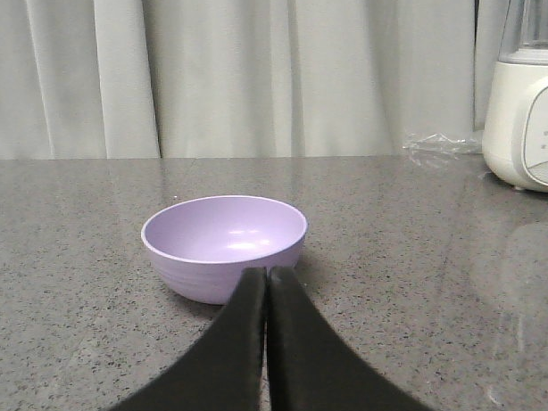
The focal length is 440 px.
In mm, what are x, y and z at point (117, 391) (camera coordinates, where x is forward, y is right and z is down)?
(274, -95, 113)

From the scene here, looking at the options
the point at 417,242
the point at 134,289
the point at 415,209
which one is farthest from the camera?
the point at 415,209

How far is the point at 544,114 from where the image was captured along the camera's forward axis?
522mm

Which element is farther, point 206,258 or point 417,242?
point 417,242

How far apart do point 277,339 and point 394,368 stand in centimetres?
22.9

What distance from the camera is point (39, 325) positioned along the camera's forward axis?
337 mm

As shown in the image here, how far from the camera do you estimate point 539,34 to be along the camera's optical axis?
0.643 m

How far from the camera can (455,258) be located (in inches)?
16.85

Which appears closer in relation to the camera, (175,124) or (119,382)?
(119,382)

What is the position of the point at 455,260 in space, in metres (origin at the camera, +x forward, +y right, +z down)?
(0.422, 0.171, 0.052)

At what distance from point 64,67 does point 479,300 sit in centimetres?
70.7

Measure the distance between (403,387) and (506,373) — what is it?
68 mm

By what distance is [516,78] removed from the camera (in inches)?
21.59

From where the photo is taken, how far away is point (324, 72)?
2.478 ft

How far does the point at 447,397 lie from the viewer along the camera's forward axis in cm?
26.8

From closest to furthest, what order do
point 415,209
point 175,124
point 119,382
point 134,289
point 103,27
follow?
point 119,382, point 134,289, point 415,209, point 103,27, point 175,124

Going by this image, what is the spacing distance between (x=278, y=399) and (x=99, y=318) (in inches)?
11.69

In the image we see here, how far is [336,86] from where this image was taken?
76.0cm

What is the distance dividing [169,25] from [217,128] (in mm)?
189

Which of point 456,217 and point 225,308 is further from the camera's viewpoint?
point 456,217

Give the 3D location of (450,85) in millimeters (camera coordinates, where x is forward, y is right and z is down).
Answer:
(766, 305, -209)

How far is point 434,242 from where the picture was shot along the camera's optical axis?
46.1cm

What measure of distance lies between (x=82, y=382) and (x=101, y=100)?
1.944 ft
